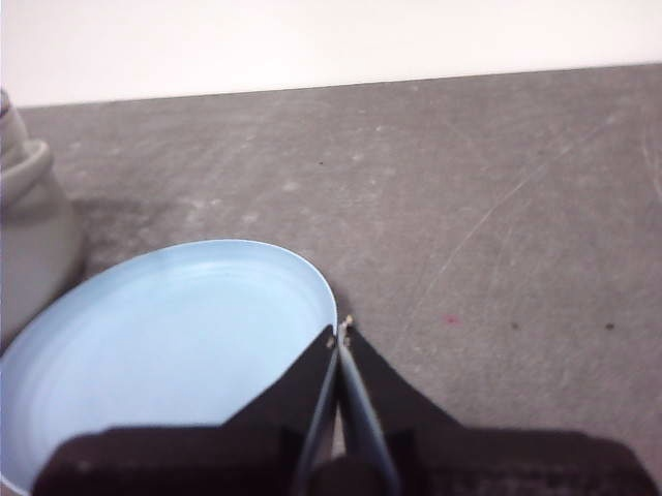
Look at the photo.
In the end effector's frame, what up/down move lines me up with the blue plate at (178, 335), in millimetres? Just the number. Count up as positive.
-93

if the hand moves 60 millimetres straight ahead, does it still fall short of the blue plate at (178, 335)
yes

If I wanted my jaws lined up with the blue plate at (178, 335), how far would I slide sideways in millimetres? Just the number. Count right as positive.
-105

